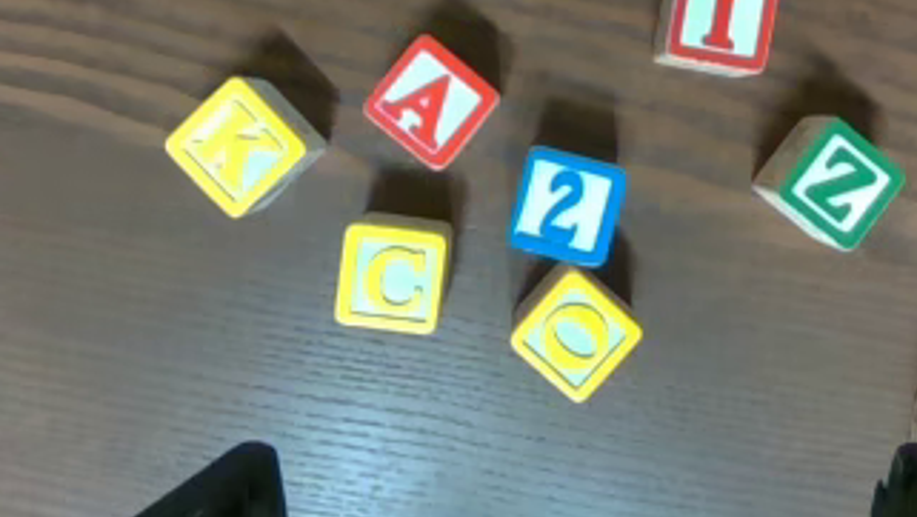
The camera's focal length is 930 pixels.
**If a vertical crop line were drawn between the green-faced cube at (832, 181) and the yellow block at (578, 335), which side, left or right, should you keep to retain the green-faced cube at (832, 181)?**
right

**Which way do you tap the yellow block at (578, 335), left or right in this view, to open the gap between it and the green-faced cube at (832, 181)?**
left

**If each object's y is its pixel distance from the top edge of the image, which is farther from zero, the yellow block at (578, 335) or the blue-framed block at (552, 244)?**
the yellow block

